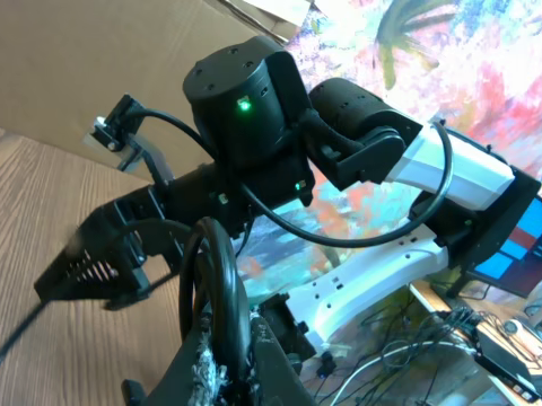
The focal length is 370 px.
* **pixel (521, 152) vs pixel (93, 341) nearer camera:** Pixel (93, 341).
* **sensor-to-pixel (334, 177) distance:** 275 millimeters.
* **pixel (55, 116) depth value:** 731 millimeters.
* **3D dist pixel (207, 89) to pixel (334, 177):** 112 millimeters.
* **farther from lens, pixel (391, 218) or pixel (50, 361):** Pixel (391, 218).
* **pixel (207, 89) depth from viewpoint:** 223 millimeters.
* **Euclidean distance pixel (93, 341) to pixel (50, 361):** 60 millimeters.
